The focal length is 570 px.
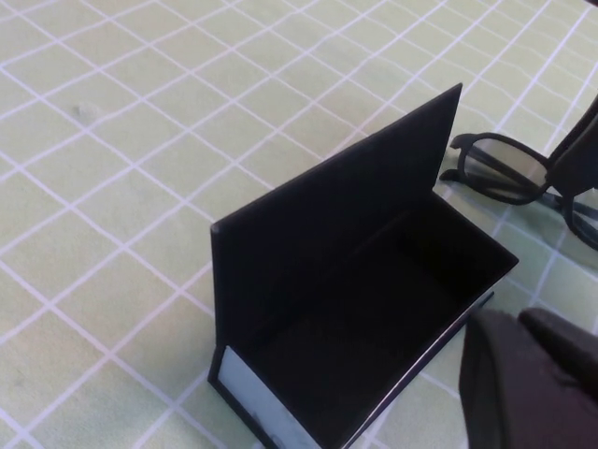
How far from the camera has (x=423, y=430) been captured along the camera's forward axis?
0.921 feet

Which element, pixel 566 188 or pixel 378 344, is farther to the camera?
pixel 566 188

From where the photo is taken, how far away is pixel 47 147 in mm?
335

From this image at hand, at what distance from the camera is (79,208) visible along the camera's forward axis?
31.4 centimetres

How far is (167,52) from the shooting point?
41.6 cm

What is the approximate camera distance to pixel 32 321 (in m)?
0.27

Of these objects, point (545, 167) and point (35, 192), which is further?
point (545, 167)

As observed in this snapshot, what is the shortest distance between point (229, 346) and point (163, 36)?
0.28 metres

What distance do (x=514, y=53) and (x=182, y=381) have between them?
44.3 centimetres

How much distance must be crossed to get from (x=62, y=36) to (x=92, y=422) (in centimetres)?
27.8

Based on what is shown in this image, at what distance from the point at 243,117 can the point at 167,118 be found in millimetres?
52

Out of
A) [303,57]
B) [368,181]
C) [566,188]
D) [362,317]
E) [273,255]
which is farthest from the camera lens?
[303,57]

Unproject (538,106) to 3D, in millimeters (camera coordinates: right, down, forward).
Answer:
(208, -112, 489)

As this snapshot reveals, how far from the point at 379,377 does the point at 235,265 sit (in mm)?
111

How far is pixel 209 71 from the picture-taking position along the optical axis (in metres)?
0.41

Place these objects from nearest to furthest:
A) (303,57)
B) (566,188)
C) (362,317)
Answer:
(362,317) → (566,188) → (303,57)

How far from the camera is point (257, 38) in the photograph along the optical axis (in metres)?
0.45

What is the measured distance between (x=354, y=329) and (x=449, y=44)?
0.33 metres

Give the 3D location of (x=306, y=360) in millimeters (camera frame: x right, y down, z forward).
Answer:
(6, 62, 285)

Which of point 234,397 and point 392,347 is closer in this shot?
point 234,397

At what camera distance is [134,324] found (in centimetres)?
27.8

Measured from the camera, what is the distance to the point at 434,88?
0.47 metres

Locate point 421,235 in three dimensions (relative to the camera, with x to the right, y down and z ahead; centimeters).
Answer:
(7.5, -0.1, 33.7)
